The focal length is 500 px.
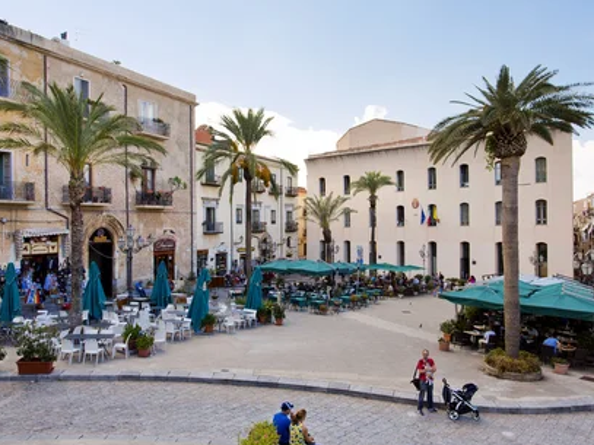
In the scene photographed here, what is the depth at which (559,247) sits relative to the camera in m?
36.1

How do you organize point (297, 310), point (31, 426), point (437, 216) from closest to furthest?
point (31, 426) < point (297, 310) < point (437, 216)

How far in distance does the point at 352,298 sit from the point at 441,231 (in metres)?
19.4

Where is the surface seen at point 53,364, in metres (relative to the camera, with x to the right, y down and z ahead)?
(-6.09, 3.54, 12.66)

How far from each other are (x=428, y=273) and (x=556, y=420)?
32.9m

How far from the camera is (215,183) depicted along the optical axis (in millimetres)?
36795

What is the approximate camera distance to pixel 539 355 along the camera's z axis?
1519 cm

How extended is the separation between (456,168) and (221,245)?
2025 cm

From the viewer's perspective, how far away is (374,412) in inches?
406

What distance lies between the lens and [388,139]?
4951cm

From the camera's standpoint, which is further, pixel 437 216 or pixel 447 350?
pixel 437 216

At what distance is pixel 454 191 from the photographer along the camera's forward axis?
41.2 m

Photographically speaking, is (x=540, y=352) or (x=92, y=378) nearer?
(x=92, y=378)

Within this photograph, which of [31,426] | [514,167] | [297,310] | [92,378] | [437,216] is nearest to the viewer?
[31,426]

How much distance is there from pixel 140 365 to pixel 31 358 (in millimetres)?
2566

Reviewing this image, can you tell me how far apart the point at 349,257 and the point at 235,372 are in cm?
3577

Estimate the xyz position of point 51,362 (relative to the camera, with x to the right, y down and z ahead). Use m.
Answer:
(-5.97, 3.42, 12.35)

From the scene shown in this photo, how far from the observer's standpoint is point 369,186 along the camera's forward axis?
37445mm

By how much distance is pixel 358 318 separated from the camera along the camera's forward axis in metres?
22.3

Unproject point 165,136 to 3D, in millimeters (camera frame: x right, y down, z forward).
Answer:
(-8169, -5369, 31386)

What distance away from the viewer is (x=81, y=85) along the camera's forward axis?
2650cm

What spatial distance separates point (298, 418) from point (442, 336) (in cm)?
1099

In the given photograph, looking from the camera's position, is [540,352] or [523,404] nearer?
[523,404]
